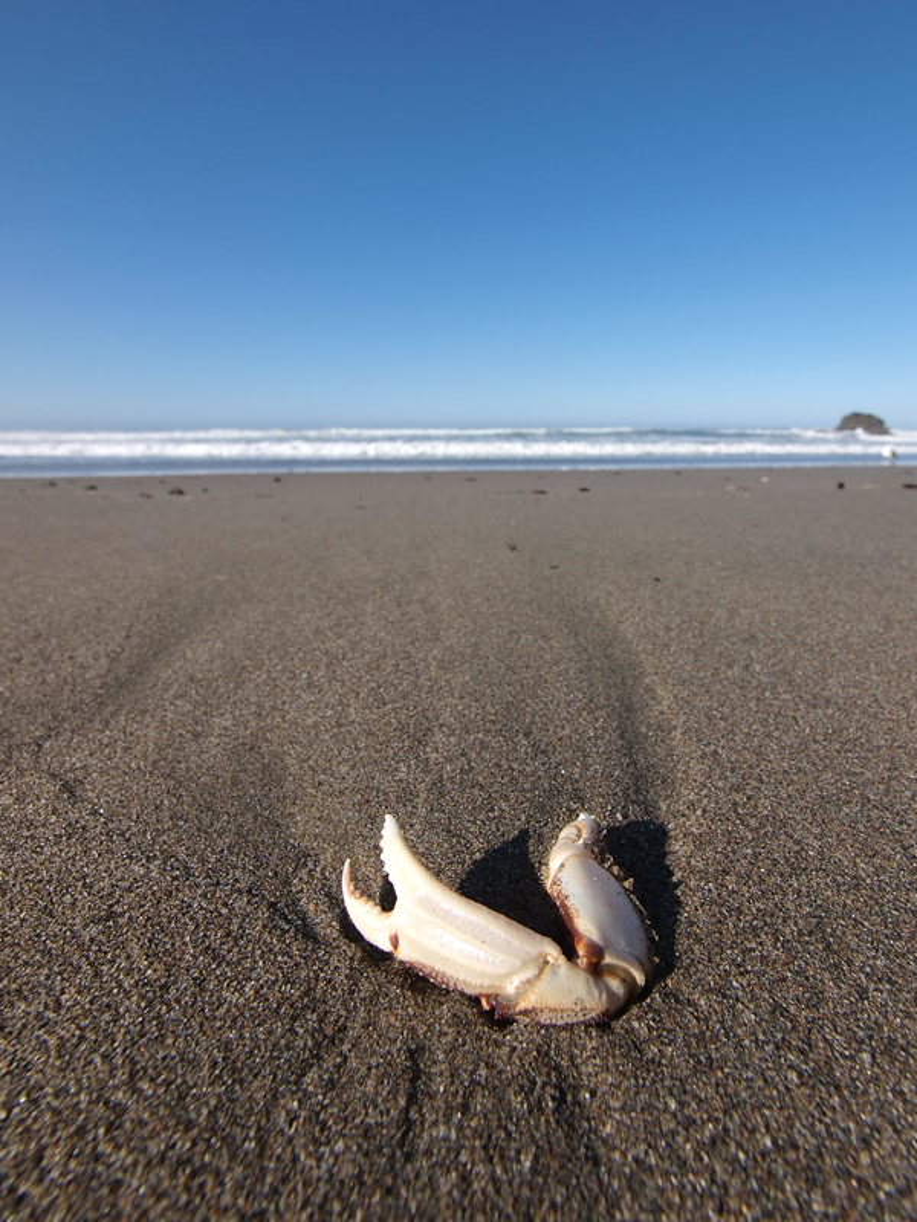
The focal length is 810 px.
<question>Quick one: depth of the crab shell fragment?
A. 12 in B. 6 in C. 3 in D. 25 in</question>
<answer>A</answer>
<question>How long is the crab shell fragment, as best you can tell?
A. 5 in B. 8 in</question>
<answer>A</answer>
